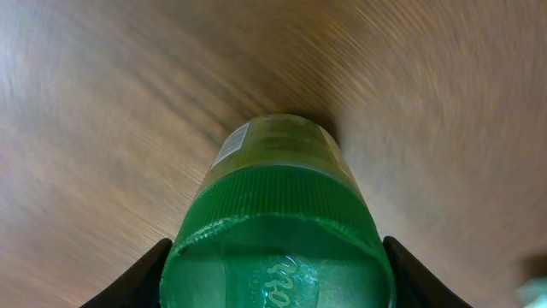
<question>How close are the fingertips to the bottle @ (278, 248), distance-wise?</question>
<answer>roughly 0.035 m</answer>
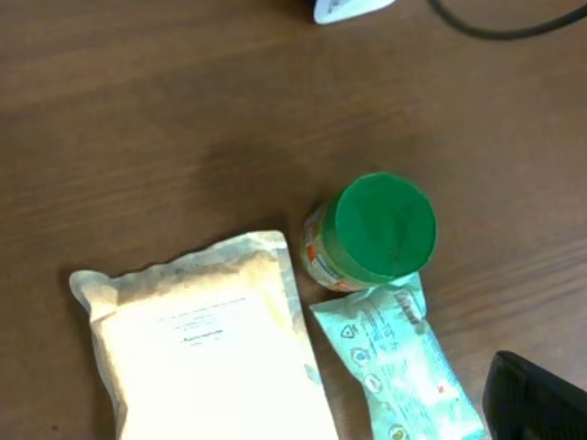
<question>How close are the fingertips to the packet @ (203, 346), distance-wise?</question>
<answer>roughly 0.237 m</answer>
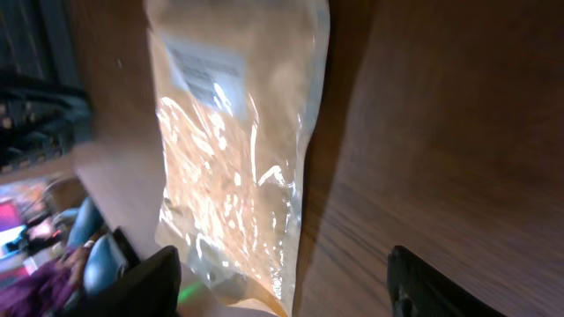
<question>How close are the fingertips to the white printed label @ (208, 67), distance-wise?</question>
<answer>roughly 0.124 m</answer>
